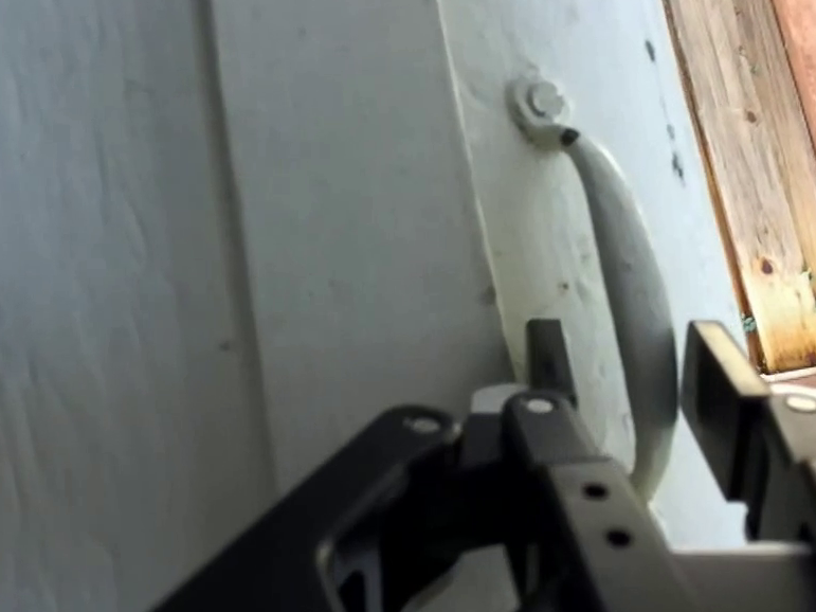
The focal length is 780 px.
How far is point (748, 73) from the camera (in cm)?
198.9
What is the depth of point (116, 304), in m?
0.140
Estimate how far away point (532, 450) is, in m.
0.111
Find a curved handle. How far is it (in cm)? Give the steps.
Location: (633, 279)
Edges: (553, 86), (670, 451)
Size in the image = √((670 - 553)² + (451 - 86)²) = 383 px
True size ≈ 8.7 cm
Distance from the camera = focal length · true size / size in the image = 780 · 8.7 / 383 = 17.7 cm
